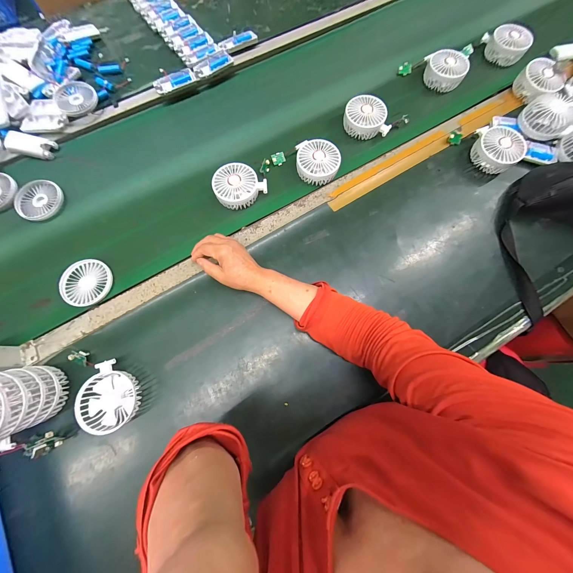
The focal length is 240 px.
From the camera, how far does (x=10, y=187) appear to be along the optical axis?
496 millimetres

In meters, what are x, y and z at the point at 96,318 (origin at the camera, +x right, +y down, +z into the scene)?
(-0.340, 0.056, 0.435)

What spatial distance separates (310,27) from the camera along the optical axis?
614 millimetres

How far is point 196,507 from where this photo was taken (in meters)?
0.12

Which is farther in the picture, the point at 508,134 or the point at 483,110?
the point at 483,110

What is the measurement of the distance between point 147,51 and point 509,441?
957mm

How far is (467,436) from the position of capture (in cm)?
20.1

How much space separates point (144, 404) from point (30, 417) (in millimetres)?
140

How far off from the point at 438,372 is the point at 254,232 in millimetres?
369

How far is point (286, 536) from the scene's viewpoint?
0.23 m

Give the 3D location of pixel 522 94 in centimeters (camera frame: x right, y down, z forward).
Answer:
(49.5, -40.3, 50.8)

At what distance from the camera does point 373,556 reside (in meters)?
0.18

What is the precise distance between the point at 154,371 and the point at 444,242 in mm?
589

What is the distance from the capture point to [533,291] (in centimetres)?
43.1

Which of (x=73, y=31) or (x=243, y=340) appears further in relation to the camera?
(x=73, y=31)

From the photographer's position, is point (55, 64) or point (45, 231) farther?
point (55, 64)

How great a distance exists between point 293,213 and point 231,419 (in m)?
0.39

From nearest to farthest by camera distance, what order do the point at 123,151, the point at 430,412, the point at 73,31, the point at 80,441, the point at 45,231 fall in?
the point at 430,412 → the point at 80,441 → the point at 45,231 → the point at 123,151 → the point at 73,31

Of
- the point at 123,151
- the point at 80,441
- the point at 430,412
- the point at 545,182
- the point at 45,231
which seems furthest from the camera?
the point at 123,151

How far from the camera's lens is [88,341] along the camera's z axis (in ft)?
1.40

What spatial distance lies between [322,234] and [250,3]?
0.69 metres

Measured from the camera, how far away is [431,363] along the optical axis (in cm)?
27.6

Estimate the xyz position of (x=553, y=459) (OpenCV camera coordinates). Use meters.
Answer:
(0.174, 0.113, 0.158)
